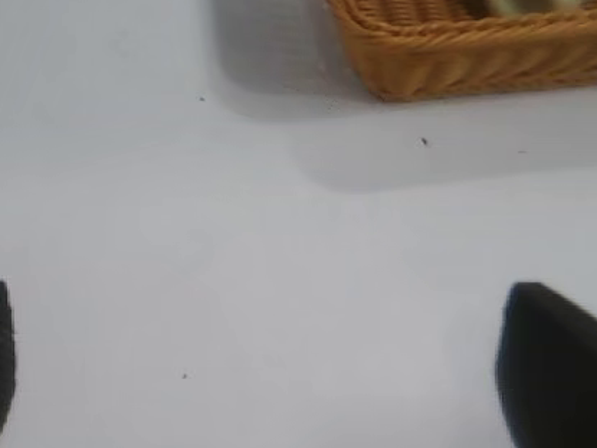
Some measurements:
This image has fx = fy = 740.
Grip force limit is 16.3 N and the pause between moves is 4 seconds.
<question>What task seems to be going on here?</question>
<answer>Possibly moving items into or out of a container</answer>
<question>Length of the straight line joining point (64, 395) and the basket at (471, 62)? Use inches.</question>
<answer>Roughly 10.2 inches.</answer>
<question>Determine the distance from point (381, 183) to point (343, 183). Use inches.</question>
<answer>It's about 0.8 inches.</answer>
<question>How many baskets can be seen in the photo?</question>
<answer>There is one basket.</answer>
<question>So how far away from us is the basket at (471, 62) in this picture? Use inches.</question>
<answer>15.4 inches or so.</answer>
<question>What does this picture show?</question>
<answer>A mostly bare white surface with part of a brown woven basket at the top right, a pale item inside it, and dark gripper fingers at the left and right edges.</answer>
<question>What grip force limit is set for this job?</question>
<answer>The grip force limit is 16.3 N.</answer>
